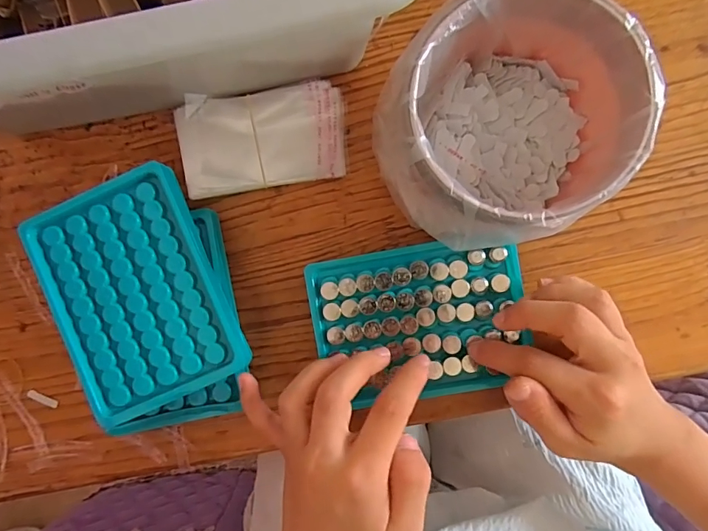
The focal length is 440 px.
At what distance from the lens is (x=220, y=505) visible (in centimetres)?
47.9

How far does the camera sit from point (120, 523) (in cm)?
45.4

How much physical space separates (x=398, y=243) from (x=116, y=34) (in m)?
0.191

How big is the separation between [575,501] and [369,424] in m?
0.190

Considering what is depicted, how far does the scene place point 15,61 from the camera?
0.581 feet

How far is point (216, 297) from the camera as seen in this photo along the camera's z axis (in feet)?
0.839

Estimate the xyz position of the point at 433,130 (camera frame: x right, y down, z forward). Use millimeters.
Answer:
(48, -83, 272)

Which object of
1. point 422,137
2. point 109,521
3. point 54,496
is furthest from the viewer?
point 54,496

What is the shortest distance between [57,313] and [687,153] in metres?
0.400

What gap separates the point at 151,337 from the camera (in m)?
0.255

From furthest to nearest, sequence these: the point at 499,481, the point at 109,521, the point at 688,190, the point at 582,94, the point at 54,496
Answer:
the point at 54,496
the point at 109,521
the point at 499,481
the point at 688,190
the point at 582,94

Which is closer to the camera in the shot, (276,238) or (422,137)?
(422,137)

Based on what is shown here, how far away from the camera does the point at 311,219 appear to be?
297 millimetres

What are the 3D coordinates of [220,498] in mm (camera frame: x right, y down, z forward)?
(-151, 263, 493)

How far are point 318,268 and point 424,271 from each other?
0.217 ft

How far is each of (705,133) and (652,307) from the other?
0.115 meters

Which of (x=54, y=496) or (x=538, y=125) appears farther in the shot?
(x=54, y=496)

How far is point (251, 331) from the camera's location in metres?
0.297

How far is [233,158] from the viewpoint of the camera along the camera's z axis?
0.289 m

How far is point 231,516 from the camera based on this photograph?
457 millimetres

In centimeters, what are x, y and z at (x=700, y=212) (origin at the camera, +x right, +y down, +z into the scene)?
(22.0, -3.4, 28.5)

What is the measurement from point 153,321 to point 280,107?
15.7 centimetres
